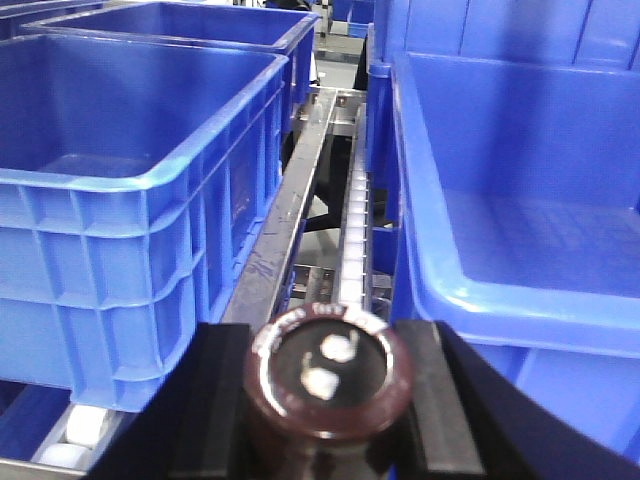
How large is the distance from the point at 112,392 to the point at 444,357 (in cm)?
26.9

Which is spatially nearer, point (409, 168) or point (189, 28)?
point (409, 168)

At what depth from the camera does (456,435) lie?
78mm

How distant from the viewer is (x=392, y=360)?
8.5 cm

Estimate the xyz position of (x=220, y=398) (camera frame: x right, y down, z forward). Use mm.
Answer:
(-17, 29, 82)

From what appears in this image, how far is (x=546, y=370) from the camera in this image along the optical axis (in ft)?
0.614

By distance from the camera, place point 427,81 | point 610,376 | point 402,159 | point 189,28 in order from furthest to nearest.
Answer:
point 189,28
point 427,81
point 402,159
point 610,376

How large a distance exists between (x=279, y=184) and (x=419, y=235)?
42.2 cm

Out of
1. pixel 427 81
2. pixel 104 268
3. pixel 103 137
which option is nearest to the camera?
pixel 104 268

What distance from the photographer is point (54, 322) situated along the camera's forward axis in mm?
287

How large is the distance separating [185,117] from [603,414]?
56.9 cm

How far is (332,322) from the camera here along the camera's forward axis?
0.091 m

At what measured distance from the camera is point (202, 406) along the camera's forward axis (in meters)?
0.080

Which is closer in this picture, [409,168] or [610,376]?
[610,376]

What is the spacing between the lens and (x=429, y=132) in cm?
61.2

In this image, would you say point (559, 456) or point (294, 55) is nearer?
point (559, 456)

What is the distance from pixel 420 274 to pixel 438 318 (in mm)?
21

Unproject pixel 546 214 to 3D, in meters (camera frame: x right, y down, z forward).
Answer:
(0.261, -0.009, 0.592)

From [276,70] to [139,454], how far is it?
49.4 centimetres

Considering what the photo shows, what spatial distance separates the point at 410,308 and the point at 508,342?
0.064 metres

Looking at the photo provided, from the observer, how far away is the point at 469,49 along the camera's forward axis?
57.9 cm

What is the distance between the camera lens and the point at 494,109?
589mm

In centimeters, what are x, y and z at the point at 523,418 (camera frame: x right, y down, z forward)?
(2.9, 2.9, 7.5)
